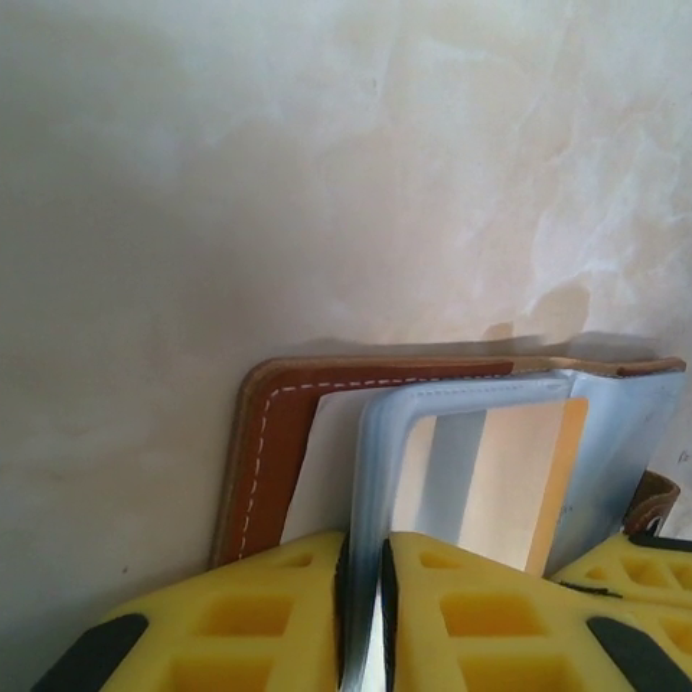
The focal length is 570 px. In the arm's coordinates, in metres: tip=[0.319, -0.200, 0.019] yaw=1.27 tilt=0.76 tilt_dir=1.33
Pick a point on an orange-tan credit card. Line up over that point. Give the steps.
Orange-tan credit card: at (515, 476)
Going straight down, the gripper lands at: (365, 557)
Offset right in the image ≈ 0.039 m
Offset up in the image ≈ -0.001 m
Image right, in the arm's axes = (cos(yaw), sin(yaw)) = (cos(1.27), sin(1.27)) = (0.296, 0.955)
Image up, in the arm's axes = (-sin(yaw), cos(yaw)) = (-0.955, 0.296)
Move = offset right × image right + offset up × image up = 0.039 × (0.296, 0.955) + (-0.001) × (-0.955, 0.296) = (0.012, 0.037) m
Goal = tip + move = (0.319, -0.200) + (0.012, 0.037) = (0.331, -0.163) m
Length of the move = √(0.012² + 0.037²) = 0.039 m
Already lined up (within 0.02 m)? 0.039 ≥ 0.02, so no
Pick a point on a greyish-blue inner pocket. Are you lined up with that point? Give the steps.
Greyish-blue inner pocket: at (400, 433)
Going straight down, the gripper lands at: (365, 557)
Offset right in the image ≈ 0.004 m
Offset up in the image ≈ 0.023 m
Image right, in the arm's axes = (cos(yaw), sin(yaw)) = (cos(1.27), sin(1.27)) = (0.296, 0.955)
Image up, in the arm's axes = (-sin(yaw), cos(yaw)) = (-0.955, 0.296)
Move = offset right × image right + offset up × image up = 0.004 × (0.296, 0.955) + 0.023 × (-0.955, 0.296) = (-0.021, 0.011) m
Goal = tip + move = (0.319, -0.200) + (-0.021, 0.011) = (0.298, -0.189) m
Length of the move = √((-0.021)² + 0.011²) = 0.024 m
Lined up (within 0.02 m)? 0.024 ≥ 0.02, so no
